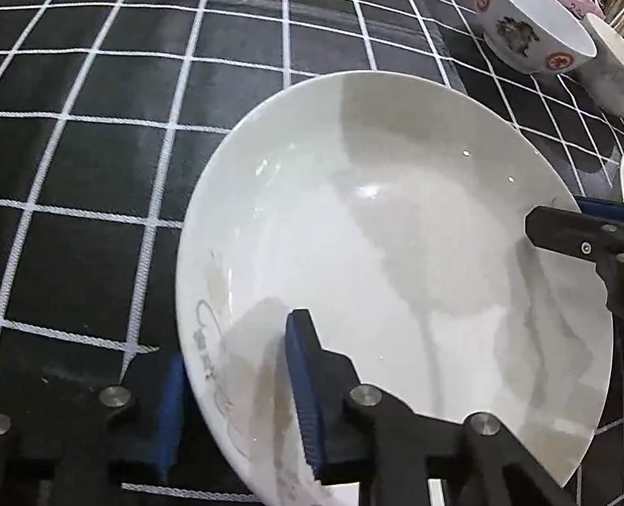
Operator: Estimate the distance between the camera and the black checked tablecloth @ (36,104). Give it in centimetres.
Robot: 14.0 centimetres
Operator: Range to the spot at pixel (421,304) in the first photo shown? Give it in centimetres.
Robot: 15.1 centimetres
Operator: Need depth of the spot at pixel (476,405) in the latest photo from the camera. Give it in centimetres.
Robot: 14.0 centimetres
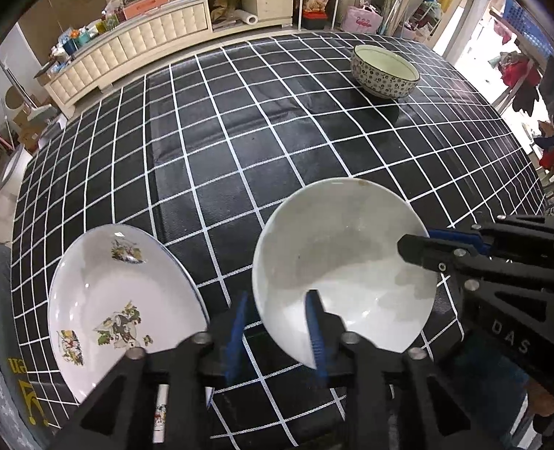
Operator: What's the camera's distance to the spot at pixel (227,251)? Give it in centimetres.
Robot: 19.0 centimetres
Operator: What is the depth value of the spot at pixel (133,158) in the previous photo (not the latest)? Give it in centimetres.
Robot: 14.4 centimetres
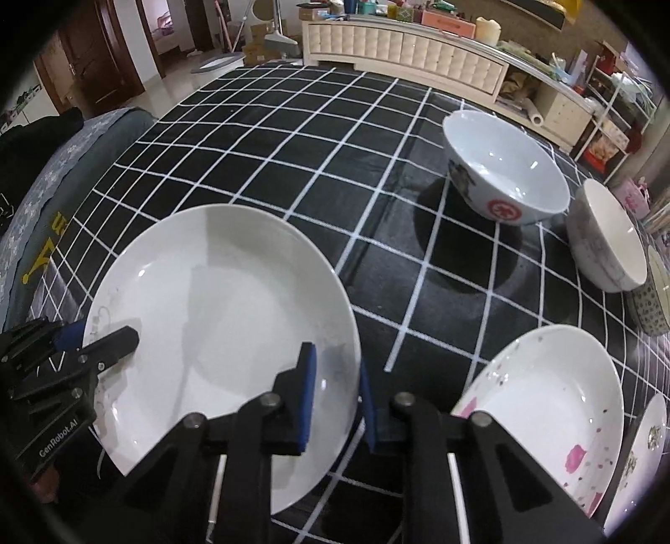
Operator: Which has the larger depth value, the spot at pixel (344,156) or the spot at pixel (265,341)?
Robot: The spot at pixel (344,156)
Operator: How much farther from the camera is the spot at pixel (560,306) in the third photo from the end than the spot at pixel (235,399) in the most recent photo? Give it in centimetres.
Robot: 3.6 centimetres
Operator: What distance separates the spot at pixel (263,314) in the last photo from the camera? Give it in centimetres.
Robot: 13.9 centimetres
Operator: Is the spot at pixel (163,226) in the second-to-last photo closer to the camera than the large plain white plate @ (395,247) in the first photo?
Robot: No
